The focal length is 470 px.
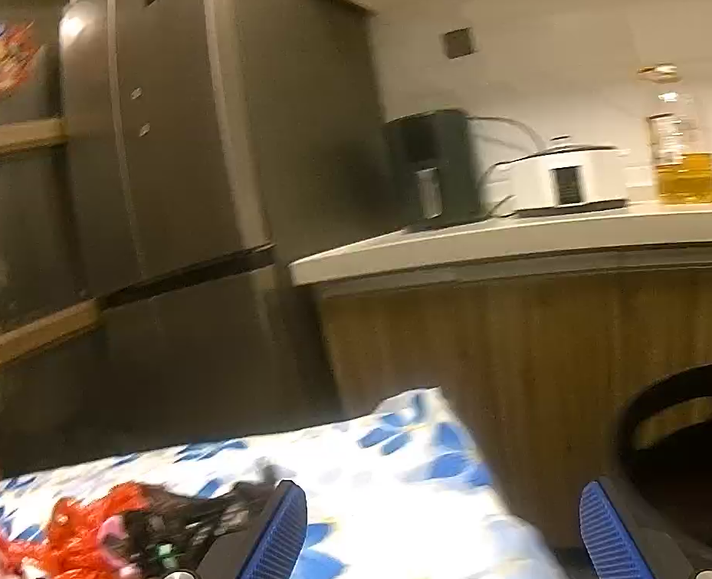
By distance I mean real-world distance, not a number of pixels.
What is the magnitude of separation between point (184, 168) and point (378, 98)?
2.340 ft

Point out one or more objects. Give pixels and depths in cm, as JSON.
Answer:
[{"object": "counter", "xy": [598, 231], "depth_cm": 68.1}]

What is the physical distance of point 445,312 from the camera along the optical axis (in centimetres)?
86.4

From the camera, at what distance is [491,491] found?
320mm

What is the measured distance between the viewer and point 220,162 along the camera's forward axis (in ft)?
2.902

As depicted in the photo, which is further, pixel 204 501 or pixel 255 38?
pixel 255 38

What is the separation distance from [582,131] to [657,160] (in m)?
0.279

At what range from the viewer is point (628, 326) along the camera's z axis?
69.5 centimetres

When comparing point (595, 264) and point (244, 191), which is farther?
point (244, 191)

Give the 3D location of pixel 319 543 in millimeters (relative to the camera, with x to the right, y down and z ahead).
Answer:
(-32, 180, 308)

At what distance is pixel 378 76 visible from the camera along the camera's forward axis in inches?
55.49

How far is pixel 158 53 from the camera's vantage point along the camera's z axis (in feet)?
3.003

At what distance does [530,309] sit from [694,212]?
0.330 metres

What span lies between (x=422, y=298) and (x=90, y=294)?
1.025m

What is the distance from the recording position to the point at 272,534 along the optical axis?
91 millimetres

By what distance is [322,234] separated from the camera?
110.5 cm

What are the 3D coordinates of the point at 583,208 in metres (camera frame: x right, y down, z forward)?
(0.461, -0.184, 0.895)

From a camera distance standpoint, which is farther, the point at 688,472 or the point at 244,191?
the point at 244,191
